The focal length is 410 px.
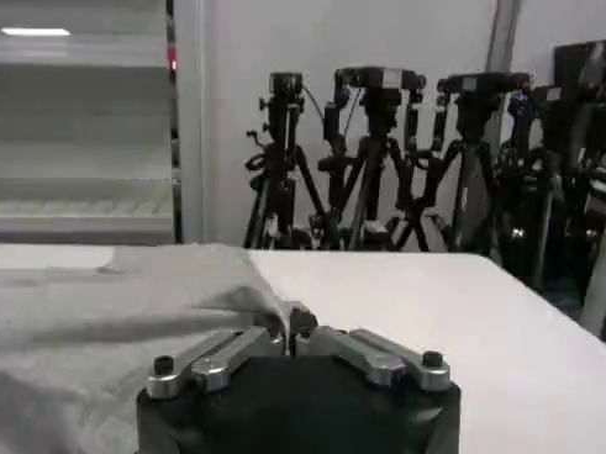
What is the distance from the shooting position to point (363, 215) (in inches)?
44.17

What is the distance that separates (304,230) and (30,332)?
0.779 metres

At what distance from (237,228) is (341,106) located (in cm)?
66.3

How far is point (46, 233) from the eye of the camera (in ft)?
3.072

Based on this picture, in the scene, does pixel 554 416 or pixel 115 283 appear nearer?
pixel 554 416

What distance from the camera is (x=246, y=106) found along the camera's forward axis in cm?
142.5

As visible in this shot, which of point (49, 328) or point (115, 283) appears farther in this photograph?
point (115, 283)

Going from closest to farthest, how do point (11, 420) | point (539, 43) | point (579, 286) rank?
point (11, 420) < point (579, 286) < point (539, 43)

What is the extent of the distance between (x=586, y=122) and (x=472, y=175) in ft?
1.215

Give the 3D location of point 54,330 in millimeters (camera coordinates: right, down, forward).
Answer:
(-222, 92, 347)

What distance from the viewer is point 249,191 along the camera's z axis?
1.495m

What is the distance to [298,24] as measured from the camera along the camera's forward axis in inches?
55.27

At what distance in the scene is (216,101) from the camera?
1.399m

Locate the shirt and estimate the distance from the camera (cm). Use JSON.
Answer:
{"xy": [25, 321], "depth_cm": 35.7}

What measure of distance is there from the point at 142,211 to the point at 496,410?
2.960 ft

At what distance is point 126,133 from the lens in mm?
1220

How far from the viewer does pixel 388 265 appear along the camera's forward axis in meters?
0.561

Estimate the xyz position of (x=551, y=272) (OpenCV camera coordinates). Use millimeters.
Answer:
(706, 129, 1207)
